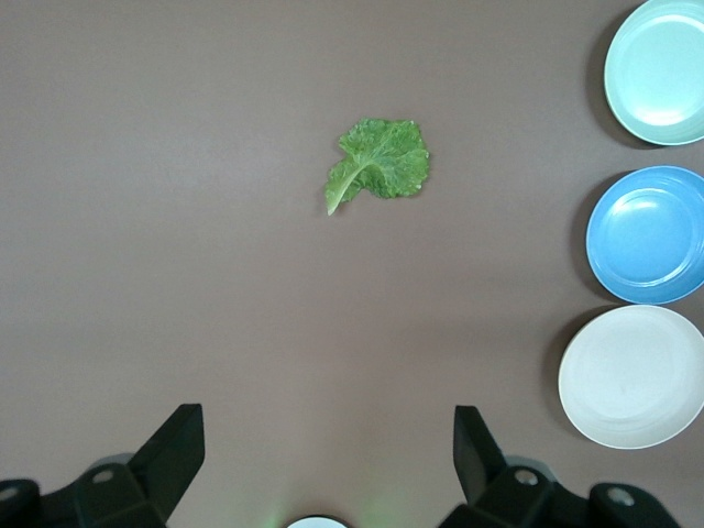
I'm checking: point (380, 34) further than 50 inches from the camera? Answer: no
If I'm looking through this camera, how far away is point (679, 298)? Report lengths in inches. Answer: Roughly 24.1 inches from the viewpoint.
How far off is point (446, 108) from whoever took this picture? Report lengths in inches. Answer: Point (446, 108) sits about 23.8 inches away.
